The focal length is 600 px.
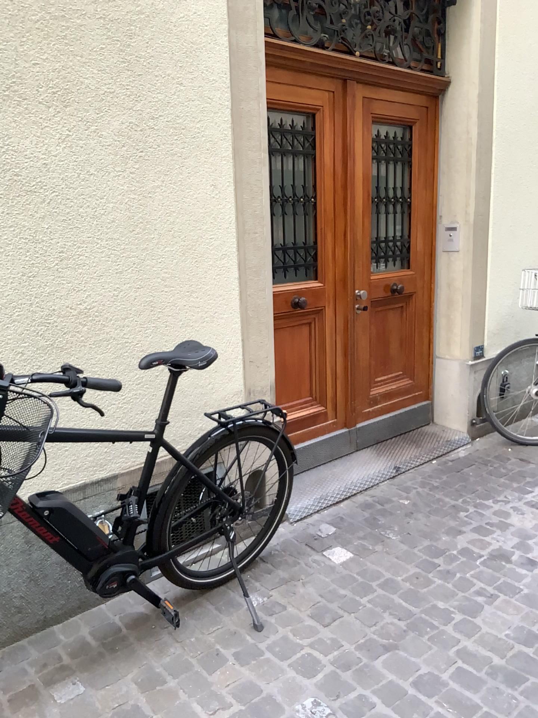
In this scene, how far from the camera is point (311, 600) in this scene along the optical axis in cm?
233

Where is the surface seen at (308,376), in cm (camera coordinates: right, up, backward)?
(22, -11, -343)

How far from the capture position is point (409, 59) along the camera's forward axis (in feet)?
11.4

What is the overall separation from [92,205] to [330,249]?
5.05ft

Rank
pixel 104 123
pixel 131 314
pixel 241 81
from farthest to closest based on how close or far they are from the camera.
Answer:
pixel 241 81 > pixel 131 314 > pixel 104 123

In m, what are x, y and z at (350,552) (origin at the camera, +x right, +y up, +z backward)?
(0.35, -0.86, -2.65)

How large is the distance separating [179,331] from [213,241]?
15.6 inches

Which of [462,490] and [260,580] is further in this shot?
[462,490]

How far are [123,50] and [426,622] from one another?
231cm

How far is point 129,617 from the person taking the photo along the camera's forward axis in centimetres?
224

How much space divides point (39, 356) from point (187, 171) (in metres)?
0.91

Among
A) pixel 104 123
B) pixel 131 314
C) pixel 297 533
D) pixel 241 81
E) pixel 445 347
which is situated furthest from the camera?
pixel 445 347

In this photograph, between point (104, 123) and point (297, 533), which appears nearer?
point (104, 123)

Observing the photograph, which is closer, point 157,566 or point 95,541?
point 95,541

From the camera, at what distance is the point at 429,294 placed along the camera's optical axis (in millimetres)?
3951

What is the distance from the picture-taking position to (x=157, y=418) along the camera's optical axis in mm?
2127

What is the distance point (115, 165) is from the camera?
7.07 feet

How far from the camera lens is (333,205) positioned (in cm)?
328

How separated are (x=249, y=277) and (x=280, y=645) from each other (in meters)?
1.46

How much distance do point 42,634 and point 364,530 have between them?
56.9 inches

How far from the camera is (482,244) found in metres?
3.83

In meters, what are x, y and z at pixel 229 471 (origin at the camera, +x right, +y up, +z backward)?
(-0.17, -0.49, -2.60)

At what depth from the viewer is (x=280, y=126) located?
119 inches
